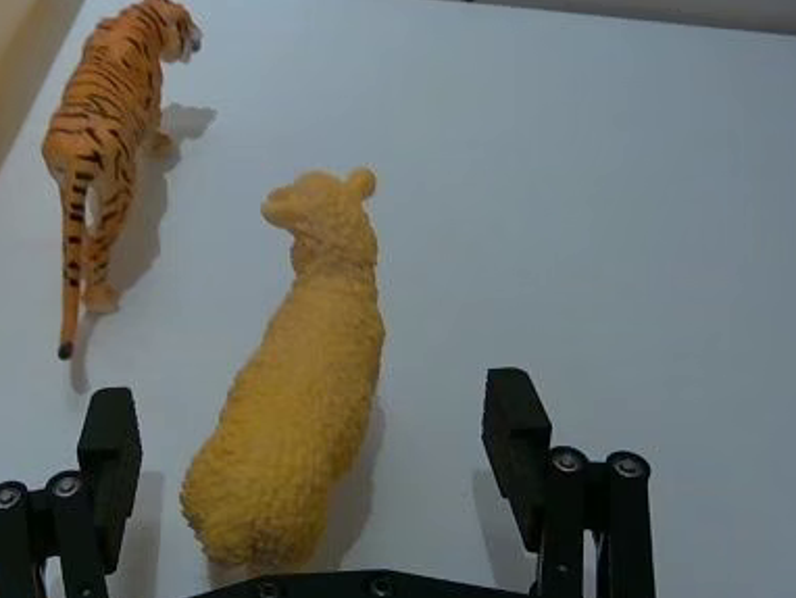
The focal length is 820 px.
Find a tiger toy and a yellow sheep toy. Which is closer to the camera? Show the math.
Tiger toy: at (111, 138), depth ≈ 21.3 cm
Yellow sheep toy: at (294, 376), depth ≈ 17.2 cm
Depths: 17.2 < 21.3
Answer: yellow sheep toy
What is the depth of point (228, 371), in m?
0.225
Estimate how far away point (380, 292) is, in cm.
25.1
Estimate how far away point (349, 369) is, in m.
0.174
